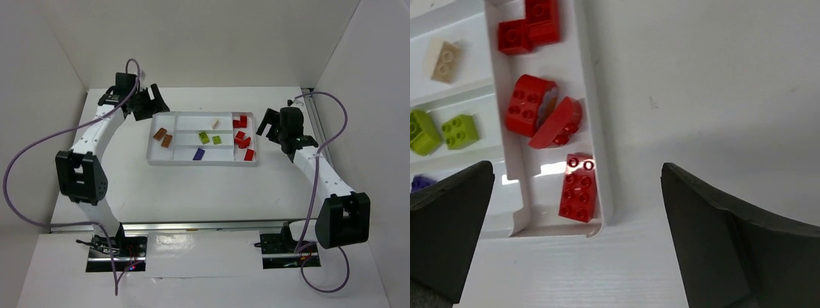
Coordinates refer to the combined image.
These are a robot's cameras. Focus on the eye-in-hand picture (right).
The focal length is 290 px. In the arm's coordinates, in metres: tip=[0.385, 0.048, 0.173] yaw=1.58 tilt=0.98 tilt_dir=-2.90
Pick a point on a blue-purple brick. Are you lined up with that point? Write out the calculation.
Blue-purple brick: at (421, 181)
Going straight down, the gripper lands at: (631, 160)
Error right in the picture: about -0.257 m
Error up in the picture: about -0.029 m
Picture right, in the arm's axes = (cos(yaw), sin(yaw)) = (cos(1.58), sin(1.58)) = (-0.009, 1.000)
Picture up, in the arm's axes = (-sin(yaw), cos(yaw)) = (-1.000, -0.009)
Move = error right * picture right + error up * picture up = -0.257 * (-0.009, 1.000) + (-0.029) * (-1.000, -0.009) = (0.031, -0.257) m
Target = tip + move = (0.385, 0.048) + (0.031, -0.257) = (0.416, -0.209) m
Length of the move = sqrt(0.031^2 + (-0.257)^2) = 0.259 m
Lined up (within 0.02 m)? 0.259 >= 0.02, so no
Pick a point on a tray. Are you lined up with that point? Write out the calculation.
Tray: at (592, 178)
Going straight down, the gripper lands at: (631, 160)
Error right in the picture: about -0.033 m
Error up in the picture: about -0.017 m
Picture right, in the arm's axes = (cos(yaw), sin(yaw)) = (cos(1.58), sin(1.58)) = (-0.009, 1.000)
Picture up, in the arm's axes = (-sin(yaw), cos(yaw)) = (-1.000, -0.009)
Move = error right * picture right + error up * picture up = -0.033 * (-0.009, 1.000) + (-0.017) * (-1.000, -0.009) = (0.017, -0.033) m
Target = tip + move = (0.385, 0.048) + (0.017, -0.033) = (0.402, 0.015) m
Length of the move = sqrt(0.017^2 + (-0.033)^2) = 0.037 m
Lined up (within 0.02 m)? 0.037 >= 0.02, so no
